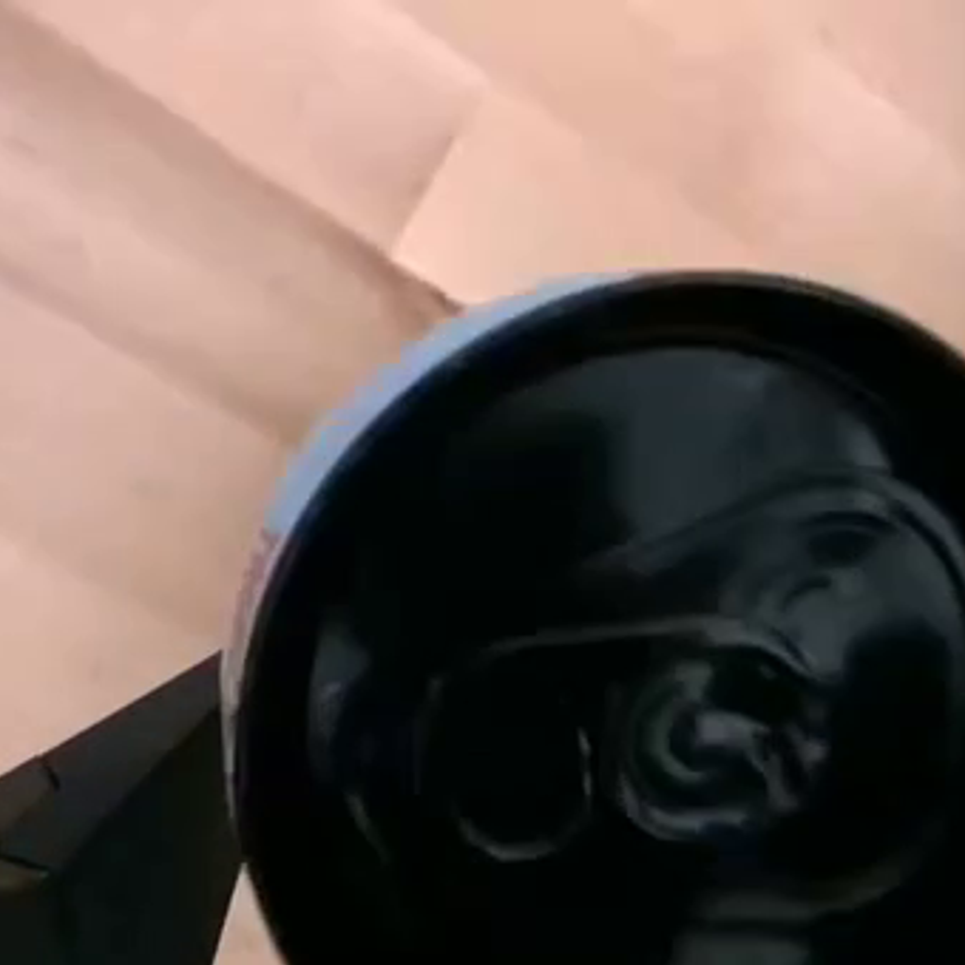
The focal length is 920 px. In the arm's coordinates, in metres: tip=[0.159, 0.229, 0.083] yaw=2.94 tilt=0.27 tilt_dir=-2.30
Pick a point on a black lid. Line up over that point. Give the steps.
Black lid: at (674, 682)
Where the gripper would land: (533, 673)
Offset right in the picture ≈ 0.007 m
Offset up in the picture ≈ 0.007 m
Picture right, in the arm's axes = (cos(yaw), sin(yaw)) = (cos(2.94), sin(2.94)) = (-0.980, 0.200)
Picture up, in the arm's axes = (-sin(yaw), cos(yaw)) = (-0.200, -0.980)
Move = offset right × picture right + offset up × picture up = 0.007 × (-0.980, 0.200) + 0.007 × (-0.200, -0.980) = (-0.008, -0.005) m
Goal = tip + move = (0.159, 0.229) + (-0.008, -0.005) = (0.151, 0.224) m
Length of the move = √((-0.008)² + (-0.005)²) = 0.009 m
Lined up before moving (within 0.02 m)? 0.009 < 0.02, so yes
